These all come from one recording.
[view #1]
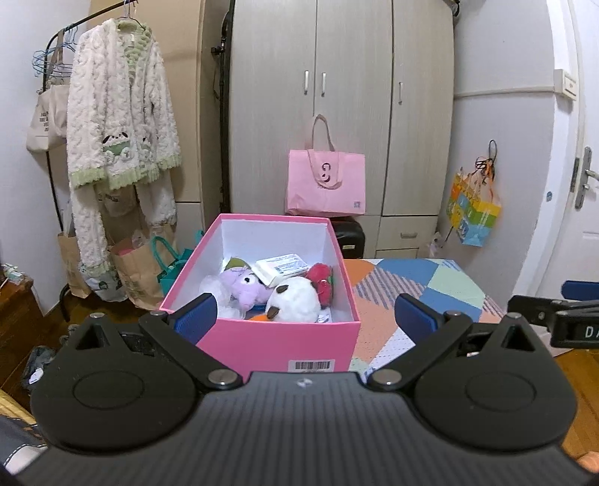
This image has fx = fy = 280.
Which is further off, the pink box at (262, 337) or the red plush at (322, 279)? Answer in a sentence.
The red plush is the more distant one.
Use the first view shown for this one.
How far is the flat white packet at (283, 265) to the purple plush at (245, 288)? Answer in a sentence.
I'd say 6.7 centimeters.
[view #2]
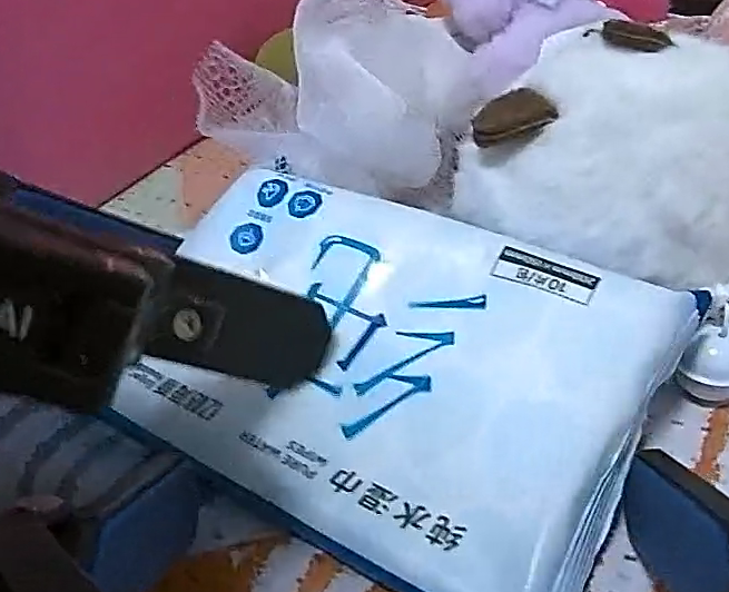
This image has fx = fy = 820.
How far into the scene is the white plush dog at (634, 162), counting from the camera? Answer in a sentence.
The depth is 16.6 centimeters.
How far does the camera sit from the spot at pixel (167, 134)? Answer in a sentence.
That's 28.9 centimeters.
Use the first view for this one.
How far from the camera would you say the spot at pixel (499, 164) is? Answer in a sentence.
I'd say 87.4 centimeters.
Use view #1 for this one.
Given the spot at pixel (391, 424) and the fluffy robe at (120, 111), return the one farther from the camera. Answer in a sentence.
The fluffy robe at (120, 111) is deeper.
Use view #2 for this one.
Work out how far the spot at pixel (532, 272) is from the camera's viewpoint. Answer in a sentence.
It's 16.0 centimeters away.
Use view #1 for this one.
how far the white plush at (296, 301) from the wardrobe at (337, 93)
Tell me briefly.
100.6 centimeters or so.
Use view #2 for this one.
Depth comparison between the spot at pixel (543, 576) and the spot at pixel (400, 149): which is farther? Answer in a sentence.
That's the spot at pixel (400, 149).
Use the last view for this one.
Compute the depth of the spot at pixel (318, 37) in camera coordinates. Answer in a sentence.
Its depth is about 21.1 centimeters.
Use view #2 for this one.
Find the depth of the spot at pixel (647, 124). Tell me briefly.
About 16.5 centimeters from the camera.
